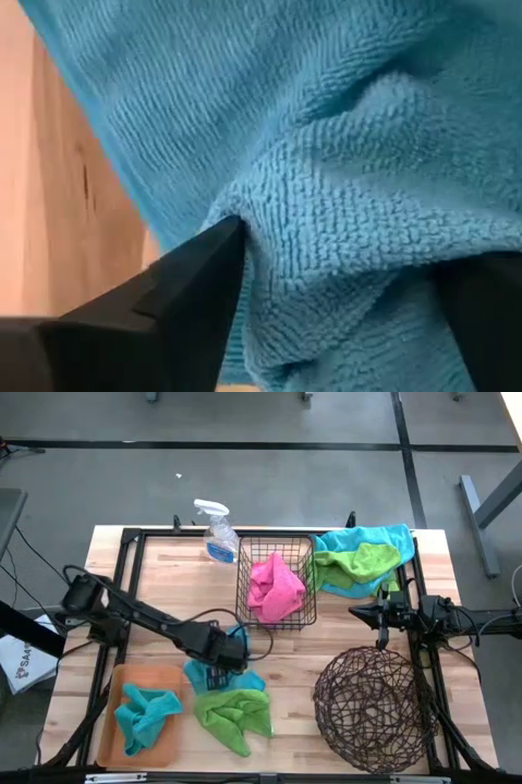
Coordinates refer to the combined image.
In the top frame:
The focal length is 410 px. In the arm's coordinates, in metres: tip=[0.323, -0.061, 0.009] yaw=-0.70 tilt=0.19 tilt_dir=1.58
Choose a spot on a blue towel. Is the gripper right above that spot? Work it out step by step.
Blue towel: pixel (340, 234)
Going straight down, the gripper lands at: (342, 238)
Offset right in the image ≈ 0.001 m
Offset up in the image ≈ 0.011 m
Image right, in the arm's axes = (cos(yaw), sin(yaw)) = (cos(-0.70), sin(-0.70)) = (0.765, -0.644)
Image up, in the arm's axes = (-sin(yaw), cos(yaw)) = (0.644, 0.765)
Move = offset right × image right + offset up × image up = 0.001 × (0.765, -0.644) + 0.011 × (0.644, 0.765) = (0.008, 0.008) m
Target = tip + move = (0.323, -0.061) + (0.008, 0.008) = (0.331, -0.053) m
Length of the move = √(0.008² + 0.008²) = 0.011 m
Lined up (within 0.02 m)? 0.011 < 0.02, so yes
